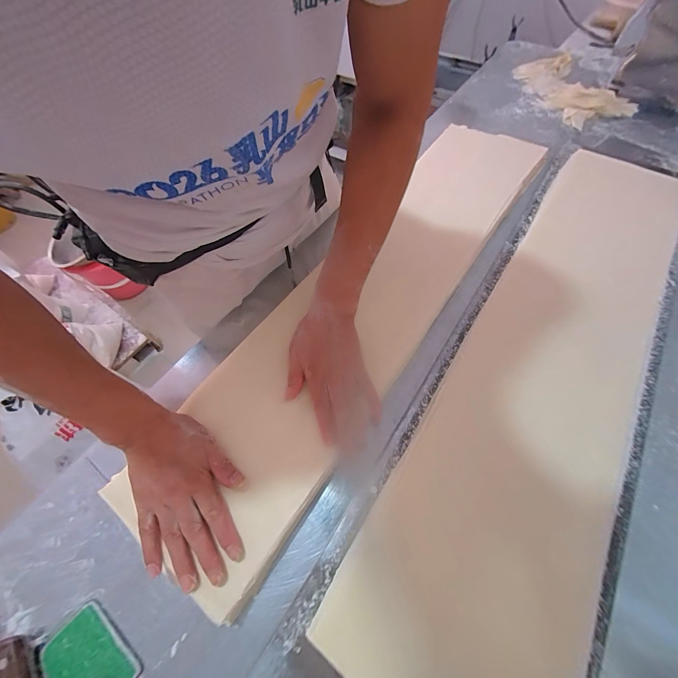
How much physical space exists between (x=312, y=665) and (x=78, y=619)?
0.915ft

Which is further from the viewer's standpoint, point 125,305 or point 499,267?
point 125,305

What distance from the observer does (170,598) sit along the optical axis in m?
0.365

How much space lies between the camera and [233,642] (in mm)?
345

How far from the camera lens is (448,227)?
0.601 meters

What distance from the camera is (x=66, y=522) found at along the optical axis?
1.347 ft

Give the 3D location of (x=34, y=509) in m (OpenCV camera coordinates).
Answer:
(-0.406, 0.228, 0.419)

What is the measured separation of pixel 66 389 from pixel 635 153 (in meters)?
1.165

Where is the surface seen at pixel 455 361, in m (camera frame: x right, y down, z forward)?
(0.170, 0.033, 0.459)

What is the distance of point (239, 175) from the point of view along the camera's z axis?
271mm

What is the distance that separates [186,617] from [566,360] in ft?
1.986

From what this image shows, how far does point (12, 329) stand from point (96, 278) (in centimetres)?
152.1

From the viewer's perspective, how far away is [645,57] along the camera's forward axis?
0.788 meters

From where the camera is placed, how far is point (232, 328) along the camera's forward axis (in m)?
0.549

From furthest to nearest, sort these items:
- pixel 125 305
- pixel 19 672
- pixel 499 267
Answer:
pixel 125 305, pixel 499 267, pixel 19 672

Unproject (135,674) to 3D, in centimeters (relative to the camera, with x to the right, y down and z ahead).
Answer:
(-21.4, 35.3, 33.2)

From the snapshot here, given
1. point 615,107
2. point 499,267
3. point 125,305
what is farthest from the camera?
point 125,305

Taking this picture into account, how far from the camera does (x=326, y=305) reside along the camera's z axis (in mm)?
427

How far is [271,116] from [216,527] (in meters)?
0.409

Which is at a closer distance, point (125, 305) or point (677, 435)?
point (677, 435)

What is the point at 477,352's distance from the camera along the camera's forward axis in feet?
1.601

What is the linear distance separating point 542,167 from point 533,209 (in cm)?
14.2

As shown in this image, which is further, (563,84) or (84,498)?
(563,84)
